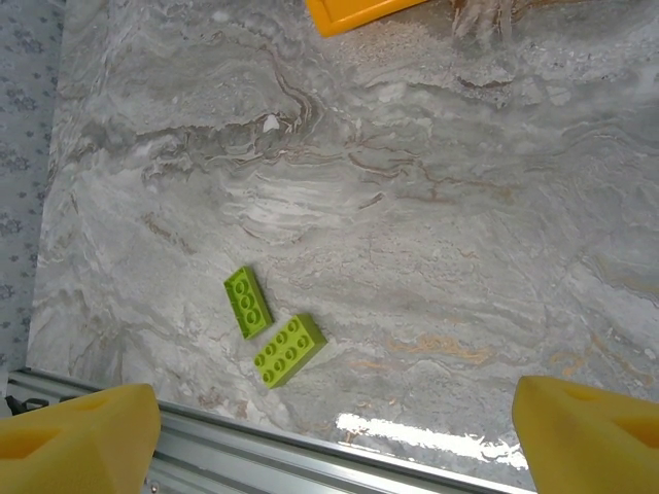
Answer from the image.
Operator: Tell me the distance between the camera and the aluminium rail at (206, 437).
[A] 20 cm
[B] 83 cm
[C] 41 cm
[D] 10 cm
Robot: C
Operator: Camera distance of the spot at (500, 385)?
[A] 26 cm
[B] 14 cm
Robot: A
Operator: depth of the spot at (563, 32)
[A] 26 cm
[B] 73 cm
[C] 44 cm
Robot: A
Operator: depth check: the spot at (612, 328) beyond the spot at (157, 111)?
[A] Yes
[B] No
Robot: B
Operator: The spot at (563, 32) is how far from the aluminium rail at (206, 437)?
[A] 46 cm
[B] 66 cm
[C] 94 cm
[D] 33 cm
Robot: A
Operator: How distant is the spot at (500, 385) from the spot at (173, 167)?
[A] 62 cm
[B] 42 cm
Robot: B
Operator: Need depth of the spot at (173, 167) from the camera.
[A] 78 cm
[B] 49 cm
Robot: B
